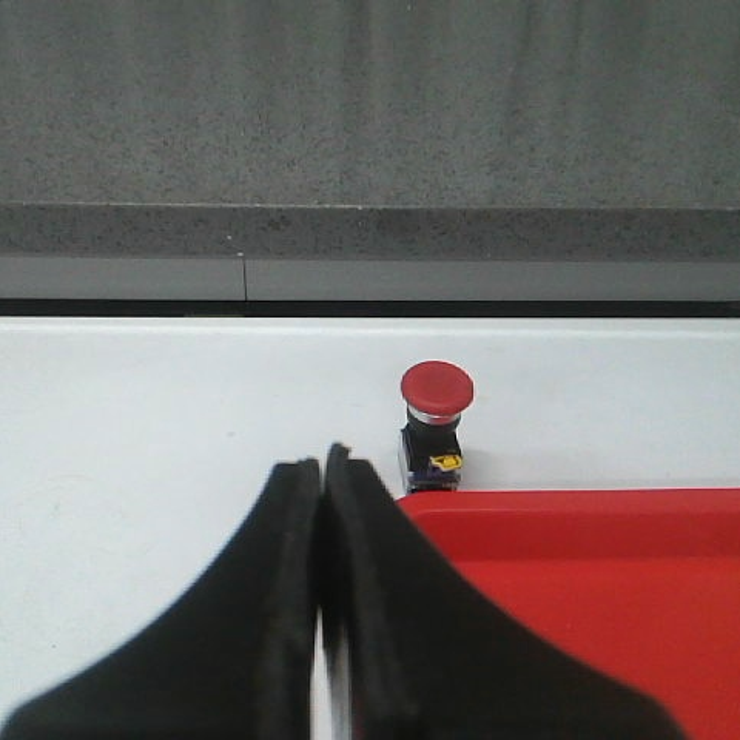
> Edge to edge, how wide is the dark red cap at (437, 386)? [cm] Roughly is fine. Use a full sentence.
A grasp on the dark red cap at (437, 386) requires a jaw opening of about 4cm.
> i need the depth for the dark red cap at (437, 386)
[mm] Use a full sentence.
The camera is separated from the dark red cap at (437, 386) by 396mm.
